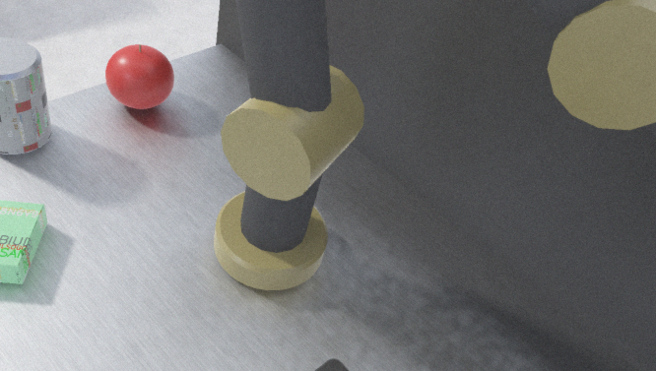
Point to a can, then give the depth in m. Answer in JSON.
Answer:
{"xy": [7, 94], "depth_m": 0.612}

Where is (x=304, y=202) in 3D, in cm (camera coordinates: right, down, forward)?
(-2.2, 1.6, 56.4)

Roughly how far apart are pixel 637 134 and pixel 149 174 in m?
0.522

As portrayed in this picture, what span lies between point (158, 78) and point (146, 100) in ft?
0.106

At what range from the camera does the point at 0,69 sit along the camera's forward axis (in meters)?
0.603

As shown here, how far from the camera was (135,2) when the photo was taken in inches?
87.04

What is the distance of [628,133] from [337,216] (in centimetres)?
33.1

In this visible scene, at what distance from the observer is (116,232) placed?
0.628 m

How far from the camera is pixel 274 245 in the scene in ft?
1.969

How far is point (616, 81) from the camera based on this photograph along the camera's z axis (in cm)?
39.1

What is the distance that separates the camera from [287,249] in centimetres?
61.1

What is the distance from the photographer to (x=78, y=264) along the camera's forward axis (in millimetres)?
594

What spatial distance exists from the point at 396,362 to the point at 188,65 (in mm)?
515

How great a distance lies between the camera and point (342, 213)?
71.4cm

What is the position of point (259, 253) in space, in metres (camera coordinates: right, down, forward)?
(-0.069, 0.069, 0.603)
